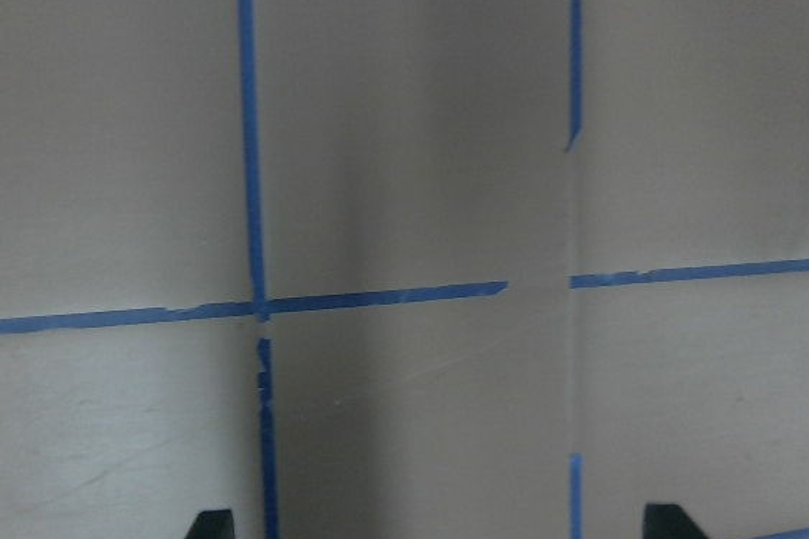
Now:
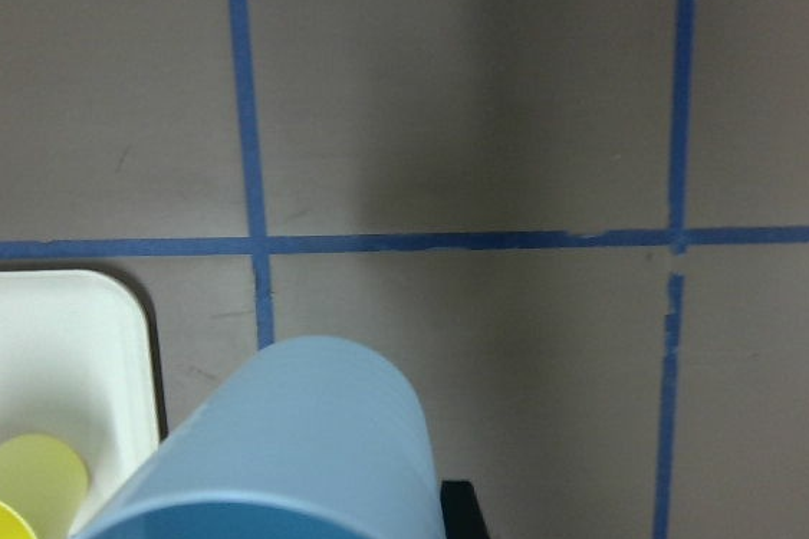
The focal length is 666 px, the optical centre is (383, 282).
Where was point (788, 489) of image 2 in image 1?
[389, 513]
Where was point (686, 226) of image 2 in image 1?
[265, 298]
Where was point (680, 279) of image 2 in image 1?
[267, 341]
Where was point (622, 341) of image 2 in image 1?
[225, 397]
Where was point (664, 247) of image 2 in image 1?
[250, 316]
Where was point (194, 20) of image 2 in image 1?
out of view
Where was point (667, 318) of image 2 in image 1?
[261, 375]
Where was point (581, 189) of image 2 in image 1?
[171, 272]
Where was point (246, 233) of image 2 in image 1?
out of view
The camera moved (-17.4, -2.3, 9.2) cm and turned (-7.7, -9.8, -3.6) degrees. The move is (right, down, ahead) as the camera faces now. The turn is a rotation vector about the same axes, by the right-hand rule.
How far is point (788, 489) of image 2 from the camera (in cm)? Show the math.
Same point in image 1: (389, 513)
Lens distortion: small
Corrected for the turn = (389, 513) rotated by (7.7, 9.8, 3.6) degrees = (490, 422)
Parallax in x = 490 - 788 = -298 px
Pixels from centre = 490 - 383 = 107 px
Depth = (focal length × move right - pixels from centre × move ahead) / parallax = (666 × (-17.4) - 107 × 9.2) / (-298) = (-11588.4 - 984.4) / (-298) = -12572.8 / (-298) = 42.2 cm
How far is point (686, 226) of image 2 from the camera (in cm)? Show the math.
Same point in image 1: (265, 298)
Lens distortion: small
Corrected for the turn = (265, 298) rotated by (7.7, 9.8, 3.6) degrees = (382, 205)
Parallax in x = 382 - 686 = -304 px
Pixels from centre = 382 - 383 = -1 px
Depth = (focal length × move right - pixels from centre × move ahead) / parallax = (666 × (-17.4) - (-1) × 9.2) / (-304) = (-11588.4 - (-9.2)) / (-304) = -11579.2 / (-304) = 38.1 cm
